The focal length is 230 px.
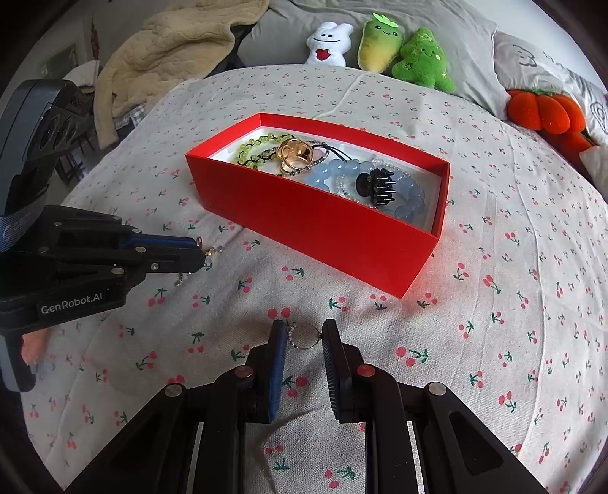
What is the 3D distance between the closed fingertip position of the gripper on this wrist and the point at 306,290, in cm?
2.6

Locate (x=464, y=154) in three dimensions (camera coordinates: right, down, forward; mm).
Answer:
(214, -152, 235)

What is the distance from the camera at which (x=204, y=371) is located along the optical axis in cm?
11.3

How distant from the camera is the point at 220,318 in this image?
0.133m

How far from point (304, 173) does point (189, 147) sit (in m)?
0.208

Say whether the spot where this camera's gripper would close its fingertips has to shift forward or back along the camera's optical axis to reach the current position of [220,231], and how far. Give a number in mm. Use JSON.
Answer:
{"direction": "forward", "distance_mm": 44}

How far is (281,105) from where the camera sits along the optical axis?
0.319 metres

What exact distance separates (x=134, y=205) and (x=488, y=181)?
16.02 inches

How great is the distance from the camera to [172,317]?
0.132 meters

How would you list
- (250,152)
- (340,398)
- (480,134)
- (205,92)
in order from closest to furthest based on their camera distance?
(340,398) → (250,152) → (480,134) → (205,92)

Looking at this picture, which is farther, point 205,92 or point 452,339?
point 205,92

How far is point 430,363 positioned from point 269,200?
0.133m

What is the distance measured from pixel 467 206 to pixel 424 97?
24.8 centimetres

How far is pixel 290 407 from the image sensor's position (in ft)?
0.335

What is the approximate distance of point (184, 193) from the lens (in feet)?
0.637

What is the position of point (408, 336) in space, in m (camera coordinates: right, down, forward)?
(0.058, 0.039, 0.120)

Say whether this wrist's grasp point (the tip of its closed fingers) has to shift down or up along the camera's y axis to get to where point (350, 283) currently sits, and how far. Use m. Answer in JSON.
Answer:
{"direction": "up", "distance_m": 0.027}

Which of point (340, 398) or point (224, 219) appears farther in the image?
point (224, 219)

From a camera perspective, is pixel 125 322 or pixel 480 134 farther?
pixel 480 134

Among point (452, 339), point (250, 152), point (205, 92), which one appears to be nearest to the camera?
point (452, 339)

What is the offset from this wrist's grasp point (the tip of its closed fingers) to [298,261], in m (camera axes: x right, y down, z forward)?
(-0.006, -0.040, 0.023)

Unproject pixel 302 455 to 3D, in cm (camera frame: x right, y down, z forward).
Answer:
(-0.2, 8.7, 8.2)

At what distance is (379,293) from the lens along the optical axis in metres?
0.138

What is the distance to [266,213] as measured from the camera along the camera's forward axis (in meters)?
0.146

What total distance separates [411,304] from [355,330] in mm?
39

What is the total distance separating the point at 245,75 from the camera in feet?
1.243

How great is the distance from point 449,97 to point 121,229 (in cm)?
50.5
